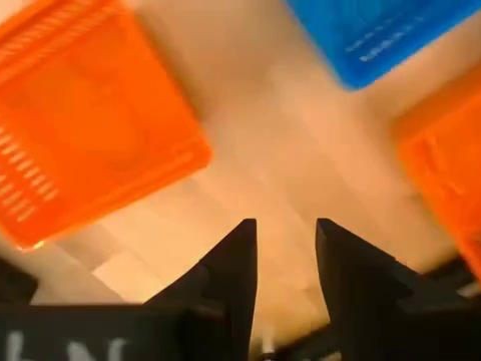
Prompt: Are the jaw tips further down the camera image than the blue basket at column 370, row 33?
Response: Yes.

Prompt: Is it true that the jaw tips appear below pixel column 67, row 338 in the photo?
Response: No.

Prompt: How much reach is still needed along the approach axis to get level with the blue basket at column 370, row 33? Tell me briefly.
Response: Looks like 13.5 cm.

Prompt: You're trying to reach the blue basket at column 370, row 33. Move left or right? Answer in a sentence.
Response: That's right.

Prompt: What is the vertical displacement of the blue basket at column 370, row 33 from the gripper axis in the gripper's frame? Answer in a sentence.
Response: That's 7.1 cm up, gripper frame.

